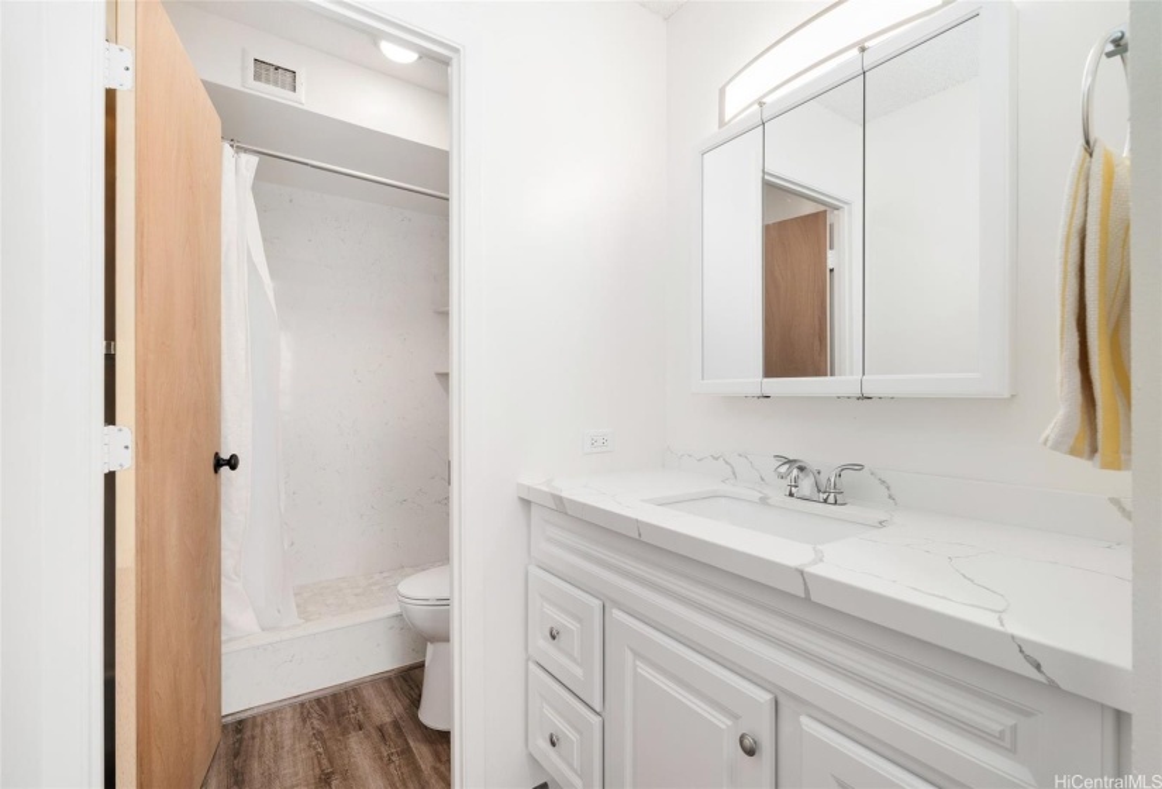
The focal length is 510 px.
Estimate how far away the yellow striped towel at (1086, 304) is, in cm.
60.8
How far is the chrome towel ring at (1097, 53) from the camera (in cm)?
62.9
